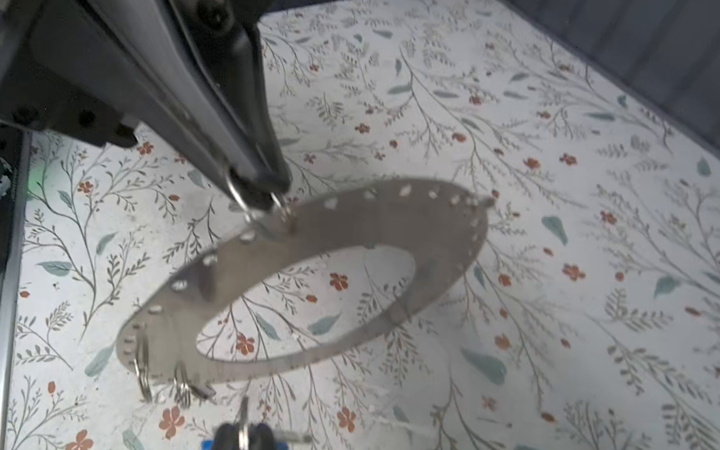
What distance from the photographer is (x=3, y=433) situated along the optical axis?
248mm

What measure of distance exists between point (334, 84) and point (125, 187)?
28.9cm

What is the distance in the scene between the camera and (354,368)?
0.33 m

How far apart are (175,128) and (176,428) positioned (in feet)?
0.83

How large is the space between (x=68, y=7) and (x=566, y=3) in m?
0.74

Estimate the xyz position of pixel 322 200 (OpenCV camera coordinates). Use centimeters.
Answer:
(-1.0, -0.6, 10.5)

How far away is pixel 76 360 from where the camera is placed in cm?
28.5

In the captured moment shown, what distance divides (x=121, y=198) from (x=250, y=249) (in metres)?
0.35

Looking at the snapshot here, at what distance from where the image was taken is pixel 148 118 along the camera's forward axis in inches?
3.79

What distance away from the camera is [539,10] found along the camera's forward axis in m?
0.74

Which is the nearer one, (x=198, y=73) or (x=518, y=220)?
(x=198, y=73)

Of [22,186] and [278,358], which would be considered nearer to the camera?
[278,358]

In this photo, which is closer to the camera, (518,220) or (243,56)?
(243,56)

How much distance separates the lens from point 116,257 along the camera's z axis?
0.34 meters

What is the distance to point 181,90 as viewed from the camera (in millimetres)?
93

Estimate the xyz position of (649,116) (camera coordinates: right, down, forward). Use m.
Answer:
(0.316, -0.119, 0.585)

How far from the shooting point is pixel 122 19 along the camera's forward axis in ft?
0.30

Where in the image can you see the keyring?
(317,289)
